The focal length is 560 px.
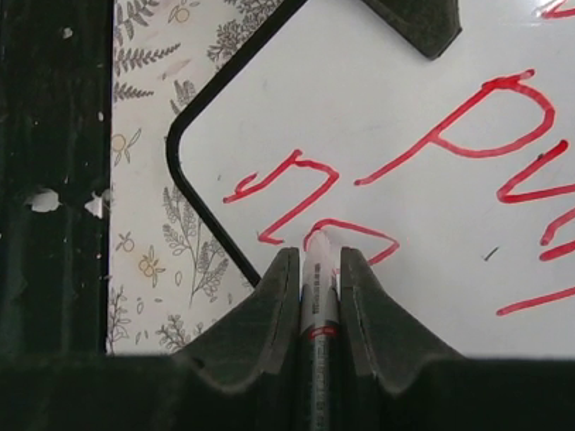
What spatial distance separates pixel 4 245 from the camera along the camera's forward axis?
0.295m

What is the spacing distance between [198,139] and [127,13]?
0.389ft

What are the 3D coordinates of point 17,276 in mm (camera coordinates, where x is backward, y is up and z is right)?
(-291, -30, -136)

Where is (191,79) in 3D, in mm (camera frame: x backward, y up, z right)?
(-280, 68, -48)

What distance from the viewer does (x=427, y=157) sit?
17.9 centimetres

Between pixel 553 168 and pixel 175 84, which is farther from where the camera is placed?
pixel 175 84

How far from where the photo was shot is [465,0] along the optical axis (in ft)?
0.527

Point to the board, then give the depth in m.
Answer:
(441, 85), 0.171 m

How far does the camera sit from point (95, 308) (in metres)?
0.281

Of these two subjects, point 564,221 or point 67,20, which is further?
point 67,20

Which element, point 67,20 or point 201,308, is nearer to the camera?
point 201,308

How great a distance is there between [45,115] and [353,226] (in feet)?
0.625

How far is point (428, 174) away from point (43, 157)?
209mm

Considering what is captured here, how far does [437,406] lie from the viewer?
0.036 m

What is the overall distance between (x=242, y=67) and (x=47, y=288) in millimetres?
163

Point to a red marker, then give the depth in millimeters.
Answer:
(317,327), 111 millimeters

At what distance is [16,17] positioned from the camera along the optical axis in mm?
309

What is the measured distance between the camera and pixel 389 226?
0.625ft

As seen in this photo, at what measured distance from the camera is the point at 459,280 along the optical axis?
0.605 ft
